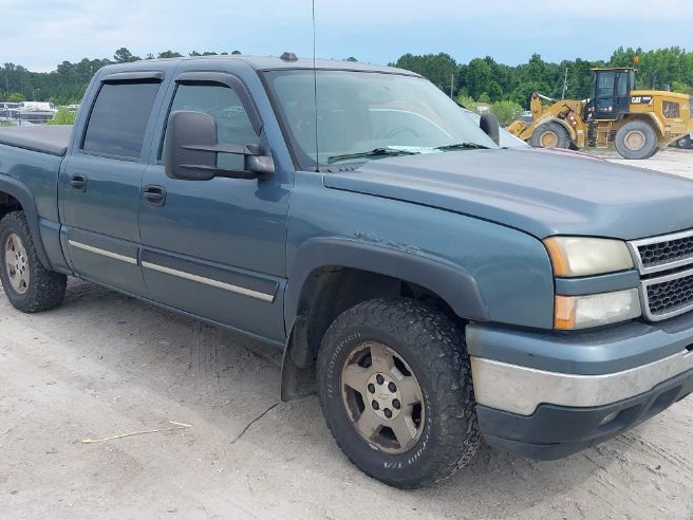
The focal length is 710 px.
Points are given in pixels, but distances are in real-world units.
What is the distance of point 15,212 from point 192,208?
257 centimetres

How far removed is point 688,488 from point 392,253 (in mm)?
1762

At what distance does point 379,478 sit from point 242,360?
5.86 feet

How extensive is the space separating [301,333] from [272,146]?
3.05ft

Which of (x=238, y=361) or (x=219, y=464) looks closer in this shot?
(x=219, y=464)

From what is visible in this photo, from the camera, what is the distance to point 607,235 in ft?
8.65

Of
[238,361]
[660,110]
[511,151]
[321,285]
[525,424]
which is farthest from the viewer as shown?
[660,110]

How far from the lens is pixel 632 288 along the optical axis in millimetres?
2678

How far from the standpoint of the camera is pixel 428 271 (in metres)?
2.79

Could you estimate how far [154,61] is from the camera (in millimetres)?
4545

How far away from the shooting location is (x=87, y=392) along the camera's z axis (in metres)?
4.24

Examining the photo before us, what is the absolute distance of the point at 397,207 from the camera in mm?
2957

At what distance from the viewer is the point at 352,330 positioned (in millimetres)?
3136

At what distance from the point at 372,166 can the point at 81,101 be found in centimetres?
264

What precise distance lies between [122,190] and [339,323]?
1844mm

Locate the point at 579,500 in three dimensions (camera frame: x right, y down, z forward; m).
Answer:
(1.03, 1.07, 3.15)

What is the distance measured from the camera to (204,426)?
3816 mm

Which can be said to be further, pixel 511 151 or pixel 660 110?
pixel 660 110

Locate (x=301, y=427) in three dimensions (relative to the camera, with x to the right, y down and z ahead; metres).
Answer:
(-0.24, 0.90, 3.82)

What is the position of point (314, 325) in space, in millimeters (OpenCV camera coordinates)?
(-157, 316, 3460)

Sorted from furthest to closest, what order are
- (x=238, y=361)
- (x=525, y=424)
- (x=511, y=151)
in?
1. (x=238, y=361)
2. (x=511, y=151)
3. (x=525, y=424)

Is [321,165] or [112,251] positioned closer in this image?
[321,165]

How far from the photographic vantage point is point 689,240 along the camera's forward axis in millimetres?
2951
